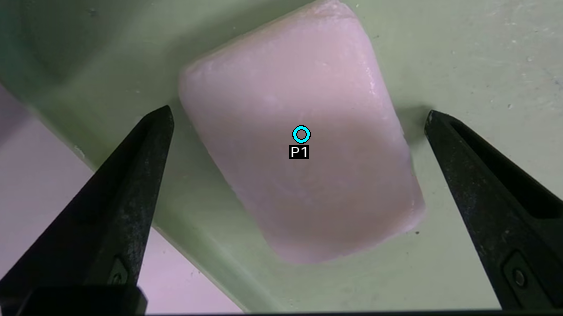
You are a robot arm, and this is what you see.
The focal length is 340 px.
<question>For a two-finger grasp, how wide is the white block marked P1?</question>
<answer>roughly 5.8 cm</answer>
